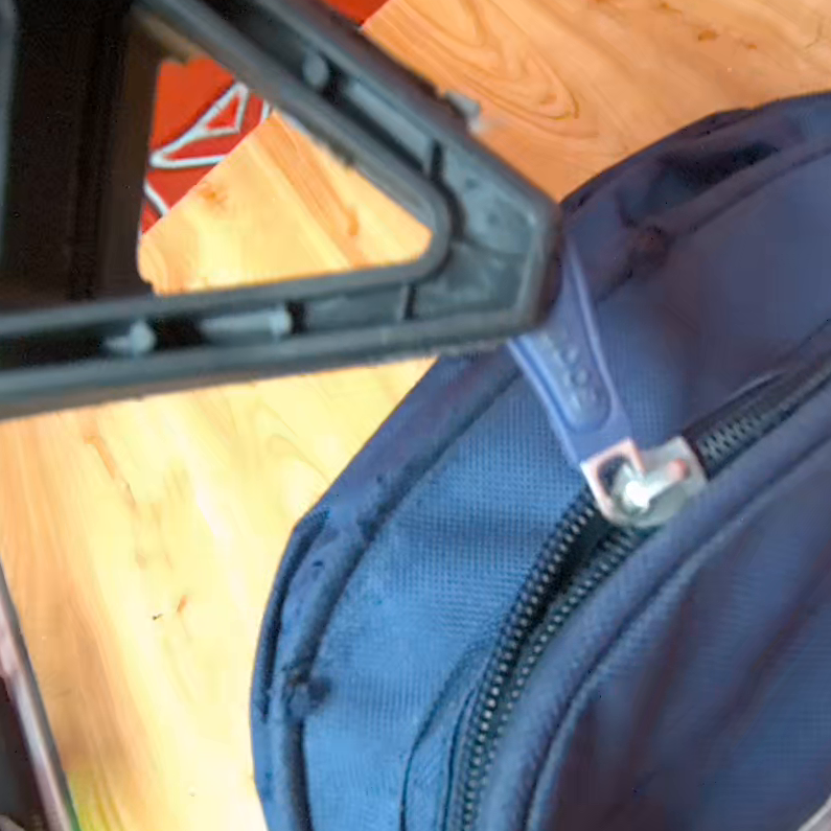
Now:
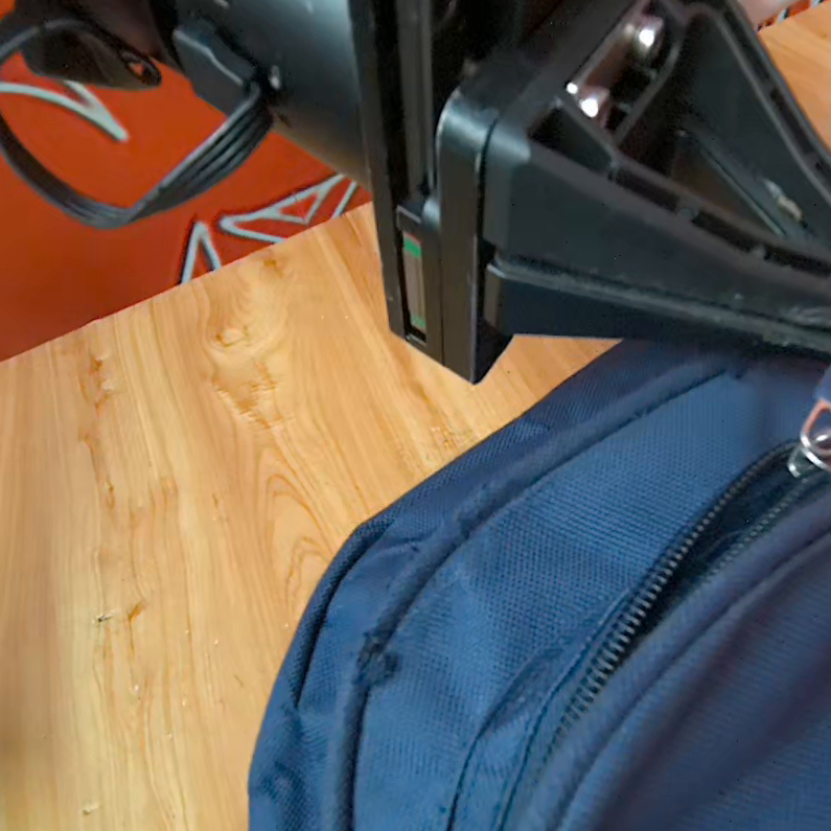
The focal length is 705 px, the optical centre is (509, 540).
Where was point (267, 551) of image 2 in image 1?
[284, 517]
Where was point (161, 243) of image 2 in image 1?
hidden
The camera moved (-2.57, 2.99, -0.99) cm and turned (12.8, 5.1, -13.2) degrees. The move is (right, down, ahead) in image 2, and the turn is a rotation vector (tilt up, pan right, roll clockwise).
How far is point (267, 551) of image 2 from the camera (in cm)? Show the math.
Match in image 1: (284, 517)
Lens distortion: small
With the camera's turn undone = (284, 517) rotated by (-12.8, -5.1, 13.2) degrees = (204, 616)
Disparity in y = 616 - 551 = 65 px
Pixels from centre = 616 - 540 = 76 px
Depth = (focal length * move down - pixels from centre * move ahead) / disparity = (705 * 2.99 - 76 * (-0.99)) / 65 = (2107.95 - (-75.24)) / 65 = 2183.19 / 65 = 33.6 cm
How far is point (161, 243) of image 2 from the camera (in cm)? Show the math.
Match in image 1: hidden, so can't triangulate
Depth by eye ~ 47.3 cm
